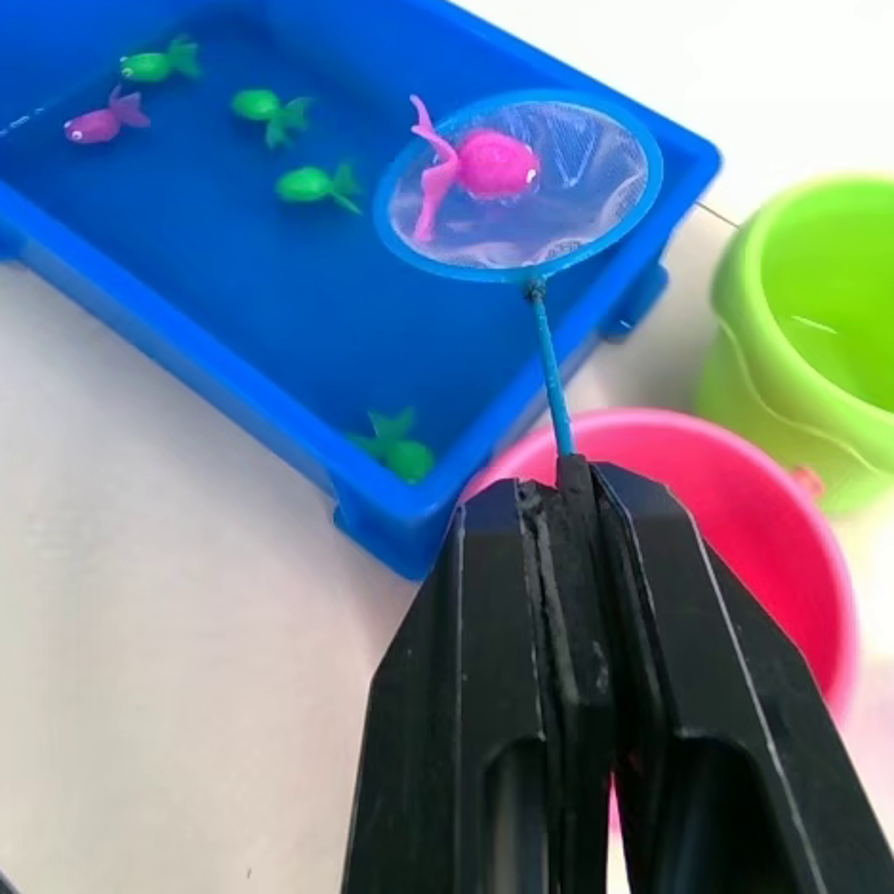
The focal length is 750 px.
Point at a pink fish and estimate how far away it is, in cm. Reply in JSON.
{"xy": [492, 164], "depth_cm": 20.8}
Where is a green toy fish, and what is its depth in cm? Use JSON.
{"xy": [307, 183], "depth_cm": 31.7}
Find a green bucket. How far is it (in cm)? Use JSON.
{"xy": [887, 351], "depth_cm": 30.2}
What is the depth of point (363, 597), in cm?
26.5
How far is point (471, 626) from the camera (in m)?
0.062
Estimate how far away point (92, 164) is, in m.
0.326
